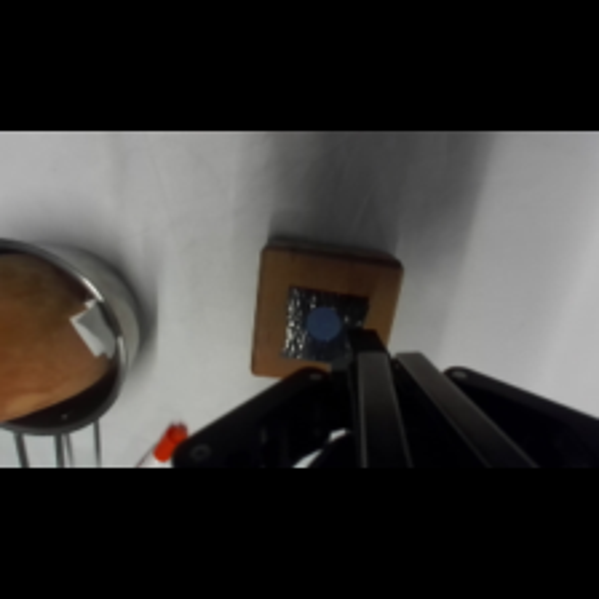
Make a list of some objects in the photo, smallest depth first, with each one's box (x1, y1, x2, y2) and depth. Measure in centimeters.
- white paper piece: [70, 300, 118, 358]; 18.1 cm
- brown wooden block: [251, 241, 404, 377]; 19.6 cm
- blue round object: [308, 308, 342, 342]; 20.5 cm
- black plastic sheet: [283, 286, 369, 364]; 21.0 cm
- red plastic object: [152, 425, 190, 463]; 27.1 cm

